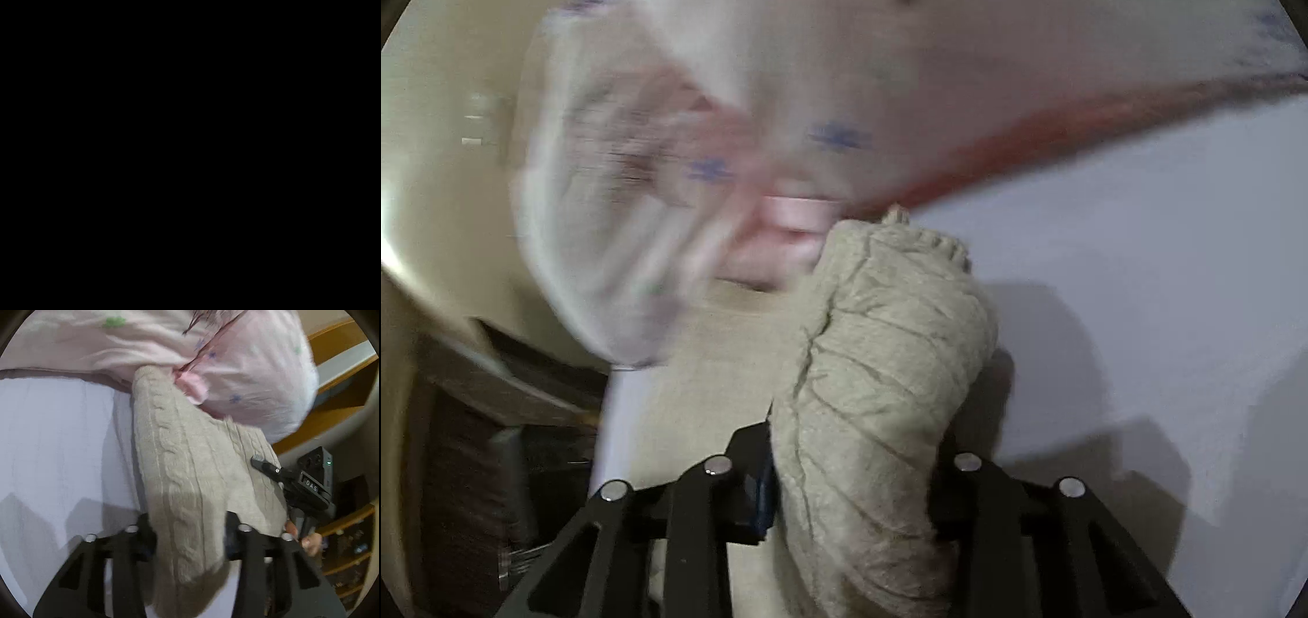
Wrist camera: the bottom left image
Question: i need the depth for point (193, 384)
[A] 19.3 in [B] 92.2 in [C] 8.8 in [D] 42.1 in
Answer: [C]

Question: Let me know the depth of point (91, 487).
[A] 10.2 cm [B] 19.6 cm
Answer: [A]

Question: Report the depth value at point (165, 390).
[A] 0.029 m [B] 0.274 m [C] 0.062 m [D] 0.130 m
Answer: [D]

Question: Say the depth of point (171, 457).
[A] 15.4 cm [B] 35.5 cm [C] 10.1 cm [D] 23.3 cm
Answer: [C]

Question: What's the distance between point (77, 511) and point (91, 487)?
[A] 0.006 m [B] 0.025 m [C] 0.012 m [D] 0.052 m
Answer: [B]

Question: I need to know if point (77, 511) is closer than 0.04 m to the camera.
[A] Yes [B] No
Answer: [B]

